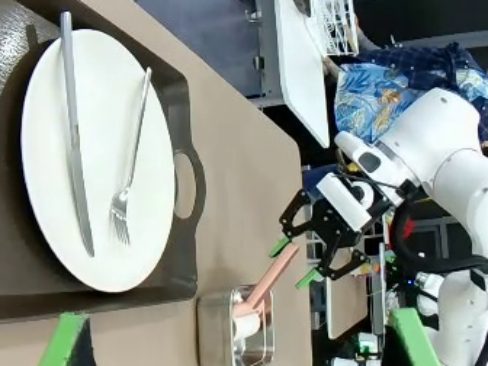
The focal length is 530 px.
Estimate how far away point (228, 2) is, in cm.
301.4
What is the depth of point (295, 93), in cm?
143.1
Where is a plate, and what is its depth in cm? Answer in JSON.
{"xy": [109, 74], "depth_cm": 52.5}
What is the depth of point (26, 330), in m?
0.397
